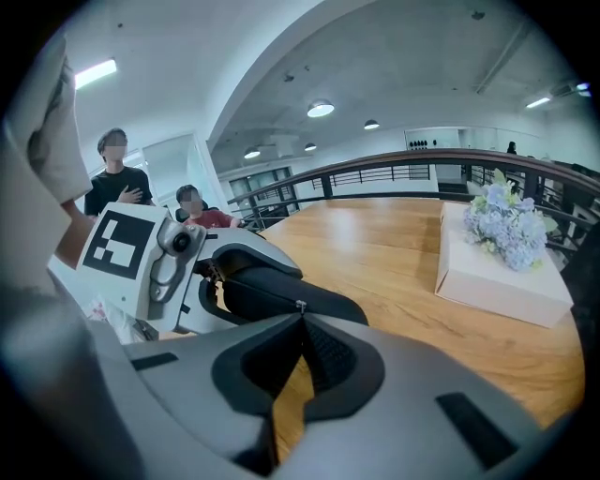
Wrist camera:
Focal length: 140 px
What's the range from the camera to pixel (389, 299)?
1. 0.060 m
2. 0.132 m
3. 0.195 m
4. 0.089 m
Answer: 3
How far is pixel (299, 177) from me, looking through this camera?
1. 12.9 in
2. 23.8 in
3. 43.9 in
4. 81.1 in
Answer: 3
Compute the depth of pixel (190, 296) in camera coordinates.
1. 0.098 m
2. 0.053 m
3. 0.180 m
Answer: 1
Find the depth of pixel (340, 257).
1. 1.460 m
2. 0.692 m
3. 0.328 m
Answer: 3
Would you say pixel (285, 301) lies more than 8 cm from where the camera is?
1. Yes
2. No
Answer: 1
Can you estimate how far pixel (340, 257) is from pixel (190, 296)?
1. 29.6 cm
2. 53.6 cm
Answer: 1
